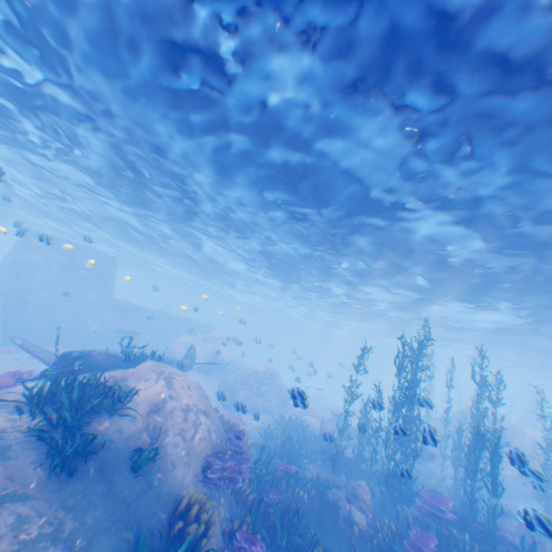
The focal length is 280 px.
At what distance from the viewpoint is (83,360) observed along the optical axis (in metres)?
11.1

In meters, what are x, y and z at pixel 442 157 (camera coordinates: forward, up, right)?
(8.86, 3.81, 5.36)

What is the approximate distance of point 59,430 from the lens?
23.7 feet

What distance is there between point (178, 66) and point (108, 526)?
12.0m

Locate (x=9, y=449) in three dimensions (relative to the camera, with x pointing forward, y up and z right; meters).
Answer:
(6.15, -3.87, -5.93)

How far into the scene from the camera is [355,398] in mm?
48094

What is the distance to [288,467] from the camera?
40.4 feet

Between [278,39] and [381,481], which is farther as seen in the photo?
[381,481]

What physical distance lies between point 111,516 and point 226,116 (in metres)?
11.8

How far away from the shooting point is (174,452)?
27.7 ft

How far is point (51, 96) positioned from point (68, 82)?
1.74 meters

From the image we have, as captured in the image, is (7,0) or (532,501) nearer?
(7,0)

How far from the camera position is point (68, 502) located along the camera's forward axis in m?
6.07

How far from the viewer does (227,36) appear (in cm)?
707

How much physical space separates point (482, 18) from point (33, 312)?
3422cm

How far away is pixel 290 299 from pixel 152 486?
1259 inches

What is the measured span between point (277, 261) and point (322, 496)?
1617 centimetres

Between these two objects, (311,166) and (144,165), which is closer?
(311,166)

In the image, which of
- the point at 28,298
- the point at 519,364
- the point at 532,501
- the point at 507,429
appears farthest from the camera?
the point at 519,364

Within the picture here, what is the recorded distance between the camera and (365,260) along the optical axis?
18422mm

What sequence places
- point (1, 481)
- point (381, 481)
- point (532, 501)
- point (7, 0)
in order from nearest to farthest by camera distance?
point (1, 481)
point (7, 0)
point (381, 481)
point (532, 501)

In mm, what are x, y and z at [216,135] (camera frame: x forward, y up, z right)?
(10719, 5443, -2294)

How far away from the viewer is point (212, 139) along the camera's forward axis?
10977 mm
